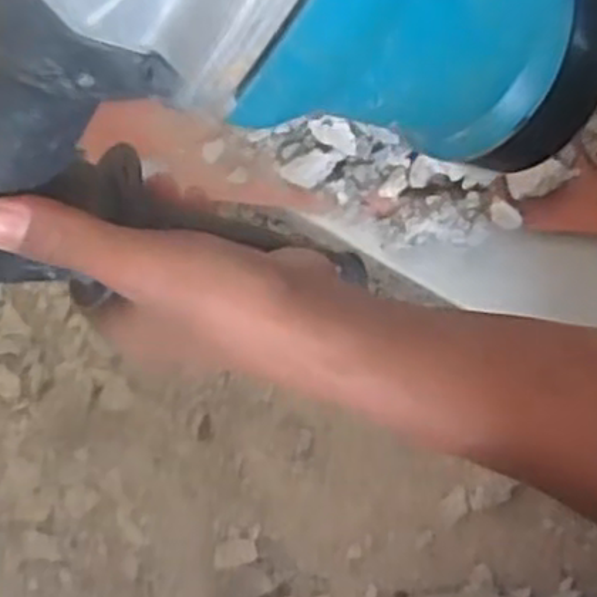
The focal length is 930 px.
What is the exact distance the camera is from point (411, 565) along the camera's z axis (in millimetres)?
594

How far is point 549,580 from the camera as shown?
23.33 inches

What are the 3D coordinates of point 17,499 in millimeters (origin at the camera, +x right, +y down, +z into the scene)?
(-178, 127, 585)

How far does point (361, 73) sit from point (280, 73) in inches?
1.26

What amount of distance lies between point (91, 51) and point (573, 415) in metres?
0.202

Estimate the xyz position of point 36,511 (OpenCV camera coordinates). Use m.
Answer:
(-0.166, 0.134, 0.584)

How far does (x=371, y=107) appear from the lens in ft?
1.038

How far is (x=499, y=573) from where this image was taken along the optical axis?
1.954ft

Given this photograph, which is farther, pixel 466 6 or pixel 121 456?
pixel 121 456

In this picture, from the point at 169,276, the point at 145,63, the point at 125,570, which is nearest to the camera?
the point at 145,63

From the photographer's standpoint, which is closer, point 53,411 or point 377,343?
point 377,343

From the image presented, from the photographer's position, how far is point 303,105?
304 millimetres

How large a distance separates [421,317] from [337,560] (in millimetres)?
292

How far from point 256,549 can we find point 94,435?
12.8 centimetres

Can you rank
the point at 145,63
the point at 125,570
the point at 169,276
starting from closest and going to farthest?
the point at 145,63, the point at 169,276, the point at 125,570

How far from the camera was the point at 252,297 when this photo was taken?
330mm

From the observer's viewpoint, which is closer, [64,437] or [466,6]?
[466,6]

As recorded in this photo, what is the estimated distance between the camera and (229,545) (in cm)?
58.9

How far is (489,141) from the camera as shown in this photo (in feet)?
1.134

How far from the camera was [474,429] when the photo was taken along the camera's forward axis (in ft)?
1.083

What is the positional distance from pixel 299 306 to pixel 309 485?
0.295 meters

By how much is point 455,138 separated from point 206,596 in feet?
1.174

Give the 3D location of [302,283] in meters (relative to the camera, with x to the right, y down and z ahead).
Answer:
(0.001, -0.006, 0.342)
